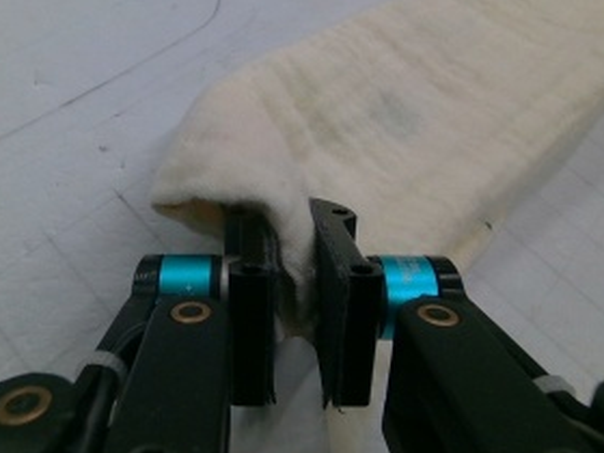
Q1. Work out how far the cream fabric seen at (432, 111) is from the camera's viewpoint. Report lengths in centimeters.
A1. About 14.2 centimeters from the camera.

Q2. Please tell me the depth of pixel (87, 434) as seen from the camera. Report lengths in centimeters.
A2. The camera is 5.3 centimeters from pixel (87, 434).

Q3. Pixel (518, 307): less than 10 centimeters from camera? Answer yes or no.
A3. no

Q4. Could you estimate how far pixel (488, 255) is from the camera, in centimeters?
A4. The depth is 13.9 centimeters.

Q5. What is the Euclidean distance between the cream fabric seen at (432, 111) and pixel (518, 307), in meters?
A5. Close to 0.059 meters.

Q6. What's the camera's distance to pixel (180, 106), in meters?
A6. About 0.134 meters from the camera.

